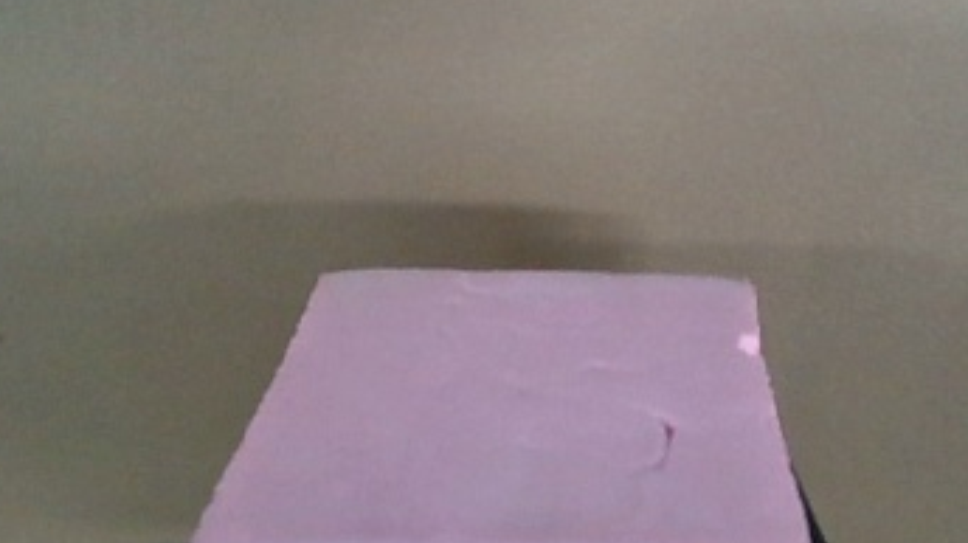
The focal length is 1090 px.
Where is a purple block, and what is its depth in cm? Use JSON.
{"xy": [505, 535], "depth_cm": 10.8}
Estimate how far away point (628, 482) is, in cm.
11.6
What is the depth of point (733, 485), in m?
0.117
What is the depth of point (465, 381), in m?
0.131
